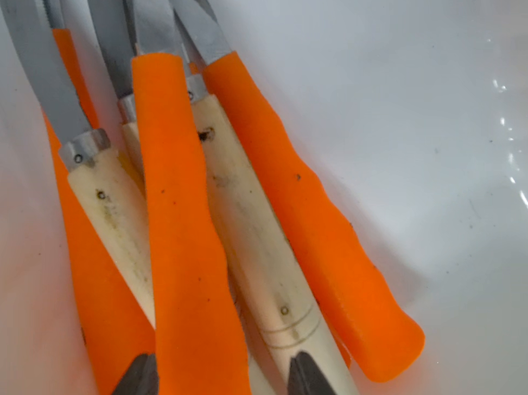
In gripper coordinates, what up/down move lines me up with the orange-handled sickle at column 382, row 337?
Down 4.2 centimetres.
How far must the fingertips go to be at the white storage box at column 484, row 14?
~17.5 centimetres.
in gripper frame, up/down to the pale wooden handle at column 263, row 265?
Up 0.6 centimetres.
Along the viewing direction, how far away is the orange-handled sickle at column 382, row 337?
~15.5 centimetres.
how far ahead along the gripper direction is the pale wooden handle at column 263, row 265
~3.3 centimetres.
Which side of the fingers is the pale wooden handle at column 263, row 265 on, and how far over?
Right 1.3 centimetres.
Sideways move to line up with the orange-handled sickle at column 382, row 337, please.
Right 6.7 centimetres.
